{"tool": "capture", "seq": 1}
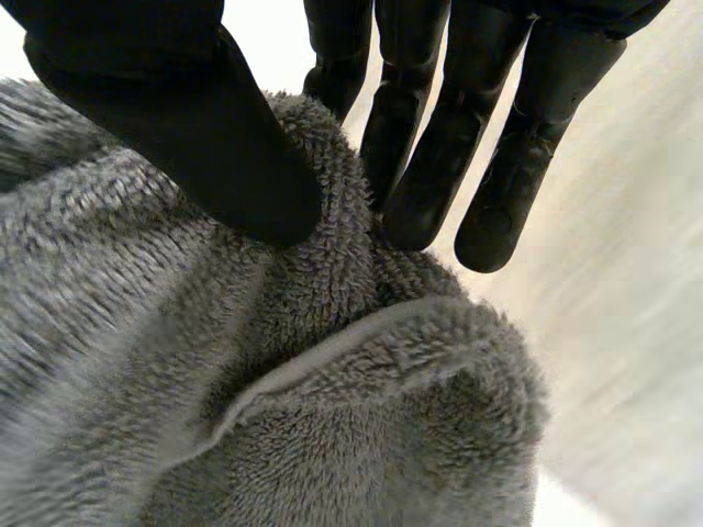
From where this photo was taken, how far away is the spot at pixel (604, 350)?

Somewhere near 51.0 cm.

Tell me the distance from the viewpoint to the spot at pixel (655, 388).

The depth is 47.5 cm.

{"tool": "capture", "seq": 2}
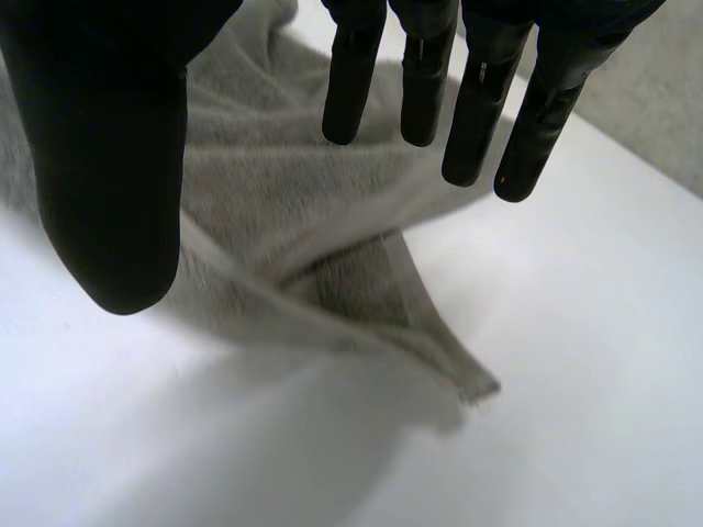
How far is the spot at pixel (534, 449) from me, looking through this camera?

Estimated at 30.1 cm.

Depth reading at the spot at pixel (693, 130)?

Close to 54.1 cm.

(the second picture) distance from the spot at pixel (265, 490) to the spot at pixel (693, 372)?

It's about 36.9 cm.

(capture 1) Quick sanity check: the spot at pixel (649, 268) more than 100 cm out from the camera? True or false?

false

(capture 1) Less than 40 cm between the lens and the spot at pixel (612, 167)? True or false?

false

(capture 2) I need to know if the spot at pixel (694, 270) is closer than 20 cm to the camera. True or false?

false

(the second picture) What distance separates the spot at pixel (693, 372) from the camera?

That's 37.1 cm.

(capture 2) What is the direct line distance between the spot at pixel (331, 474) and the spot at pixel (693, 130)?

Estimated: 60.4 cm.

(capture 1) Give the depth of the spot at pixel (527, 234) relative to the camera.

That's 58.3 cm.

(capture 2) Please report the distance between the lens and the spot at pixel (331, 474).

It's 26.2 cm away.

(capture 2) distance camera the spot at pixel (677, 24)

Maybe 51.3 cm.

